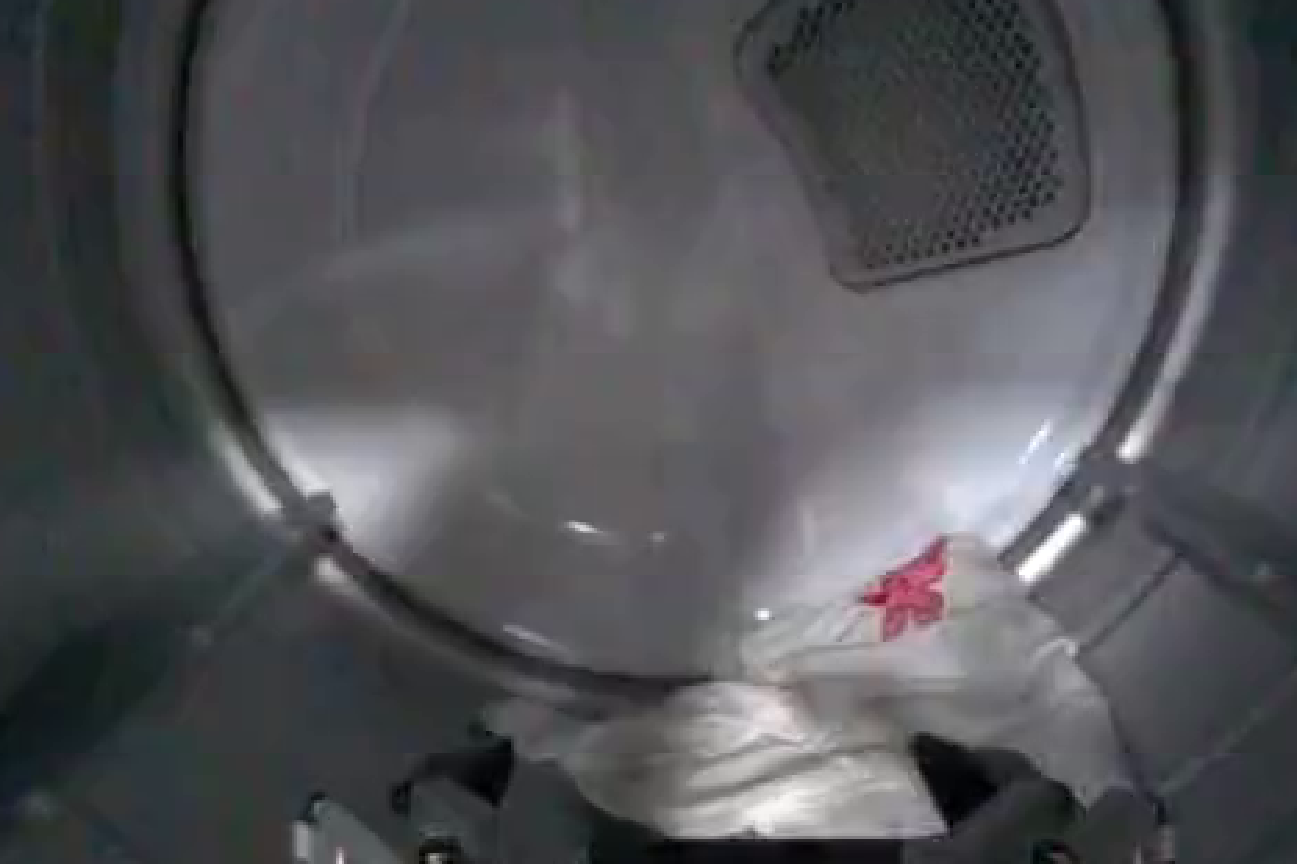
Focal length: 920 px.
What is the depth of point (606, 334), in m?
0.570
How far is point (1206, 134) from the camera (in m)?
0.494
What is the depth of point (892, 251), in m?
0.550
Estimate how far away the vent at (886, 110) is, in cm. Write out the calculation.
Actual size ≈ 15.9 cm
Edges: (781, 136), (1068, 68)
Apparent size = √((1068 − 781)² + (136 − 68)²) = 295 px
Depth = focal length × actual size ÷ apparent size = 920 × 15.9 ÷ 295 = 49.6 cm
